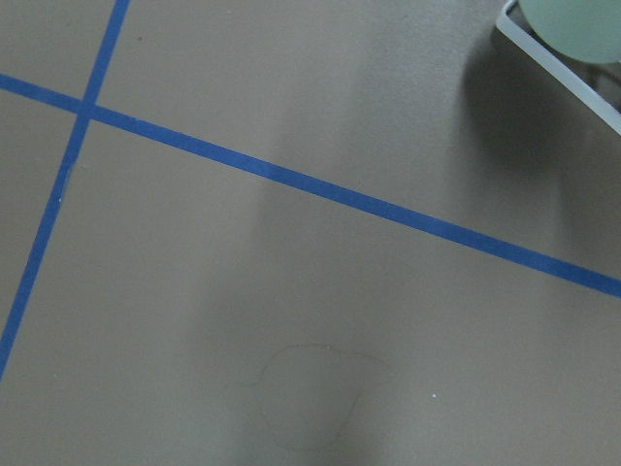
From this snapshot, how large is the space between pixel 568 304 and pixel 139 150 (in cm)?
28.8

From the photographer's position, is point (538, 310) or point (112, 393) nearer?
point (538, 310)

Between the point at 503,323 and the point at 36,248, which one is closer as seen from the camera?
the point at 503,323

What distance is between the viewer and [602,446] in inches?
10.41

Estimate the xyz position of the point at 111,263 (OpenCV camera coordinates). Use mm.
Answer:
(-134, 22, 300)

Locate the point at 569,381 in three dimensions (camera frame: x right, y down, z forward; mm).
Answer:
(155, 90, 267)

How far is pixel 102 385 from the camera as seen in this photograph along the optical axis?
299mm

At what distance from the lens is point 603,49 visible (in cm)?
20.5

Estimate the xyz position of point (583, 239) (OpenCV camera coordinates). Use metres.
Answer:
(0.164, 0.005, 0.268)

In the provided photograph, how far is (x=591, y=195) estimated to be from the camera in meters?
0.268

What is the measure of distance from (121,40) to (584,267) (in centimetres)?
33.1

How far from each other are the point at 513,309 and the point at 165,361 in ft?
0.733

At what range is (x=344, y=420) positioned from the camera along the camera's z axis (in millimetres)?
281

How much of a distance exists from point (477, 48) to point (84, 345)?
1.047ft

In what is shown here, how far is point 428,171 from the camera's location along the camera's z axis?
0.279 meters

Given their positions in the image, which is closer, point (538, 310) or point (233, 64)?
point (538, 310)

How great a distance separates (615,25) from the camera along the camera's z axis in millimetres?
191

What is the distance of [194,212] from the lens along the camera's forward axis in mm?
294

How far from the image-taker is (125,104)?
0.301 metres

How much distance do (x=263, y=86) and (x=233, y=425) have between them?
22.0 cm

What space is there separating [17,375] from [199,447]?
0.445ft
